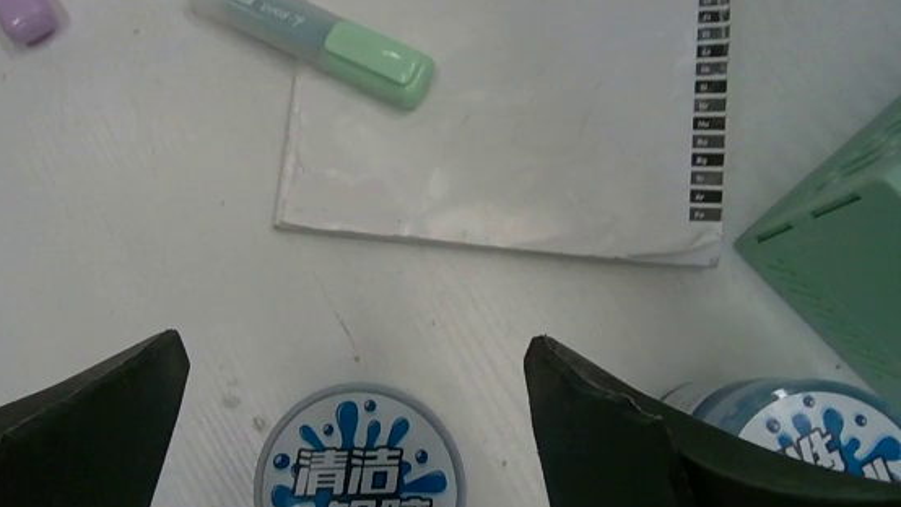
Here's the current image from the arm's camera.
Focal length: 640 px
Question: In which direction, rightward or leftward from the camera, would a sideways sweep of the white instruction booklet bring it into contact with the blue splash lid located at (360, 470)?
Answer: leftward

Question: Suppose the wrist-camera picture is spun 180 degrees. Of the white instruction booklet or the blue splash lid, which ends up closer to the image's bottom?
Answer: the white instruction booklet

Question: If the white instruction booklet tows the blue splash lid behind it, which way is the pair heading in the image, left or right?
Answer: right

